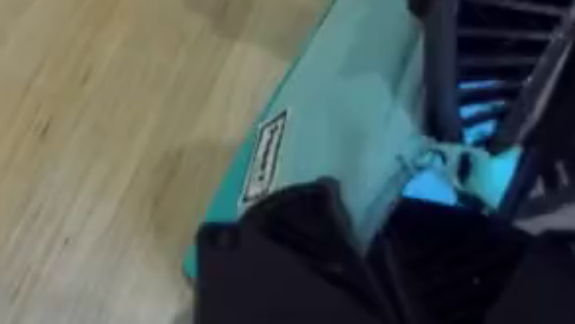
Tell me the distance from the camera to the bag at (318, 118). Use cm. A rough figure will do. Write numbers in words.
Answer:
Twenty-one centimetres
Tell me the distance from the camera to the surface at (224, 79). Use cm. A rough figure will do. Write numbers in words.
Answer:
Thirty-one centimetres
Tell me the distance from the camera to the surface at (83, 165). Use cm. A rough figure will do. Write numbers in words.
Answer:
Twenty-seven centimetres
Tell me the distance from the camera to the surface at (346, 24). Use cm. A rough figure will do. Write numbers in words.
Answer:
Twenty-two centimetres
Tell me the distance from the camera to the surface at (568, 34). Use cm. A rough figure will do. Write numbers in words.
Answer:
Nineteen centimetres
